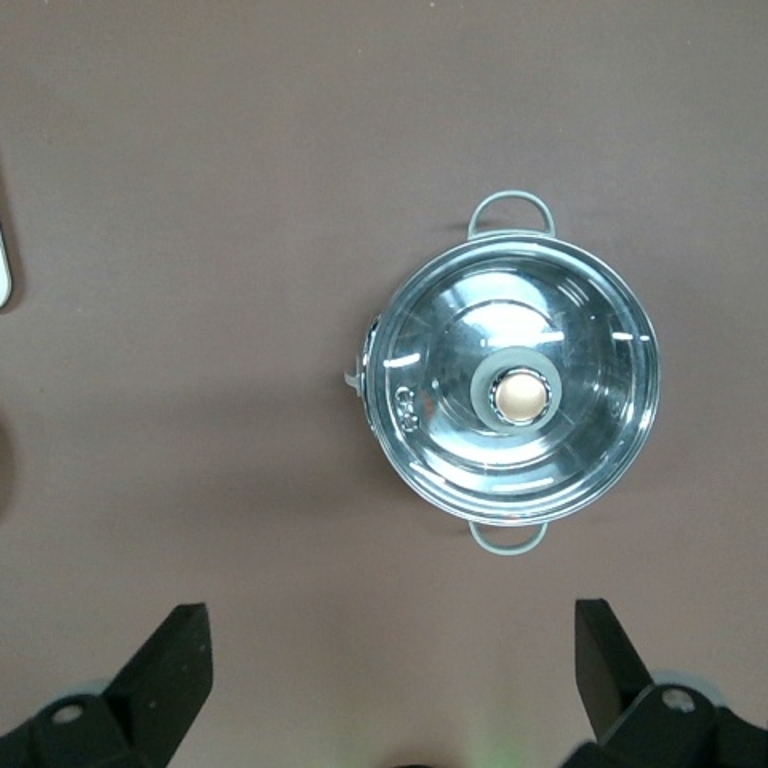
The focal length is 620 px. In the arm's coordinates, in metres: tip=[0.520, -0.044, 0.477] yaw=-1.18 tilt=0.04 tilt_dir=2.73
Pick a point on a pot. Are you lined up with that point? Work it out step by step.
Pot: at (503, 380)
Spot straight below the gripper: (430, 387)
Gap right in the picture ≈ 0.057 m
Gap up in the picture ≈ 0.021 m
Picture right, in the arm's axes = (cos(yaw), sin(yaw)) = (cos(-1.18), sin(-1.18)) = (0.381, -0.925)
Picture up, in the arm's axes = (-sin(yaw), cos(yaw)) = (0.925, 0.381)
Move = gap right × picture right + gap up × picture up = 0.057 × (0.381, -0.925) + 0.021 × (0.925, 0.381) = (0.041, -0.045) m
Goal = tip + move = (0.520, -0.044) + (0.041, -0.045) = (0.561, -0.089) m
Length of the move = √(0.041² + (-0.045)²) = 0.061 m
Lined up (within 0.02 m)? 0.061 ≥ 0.02, so no
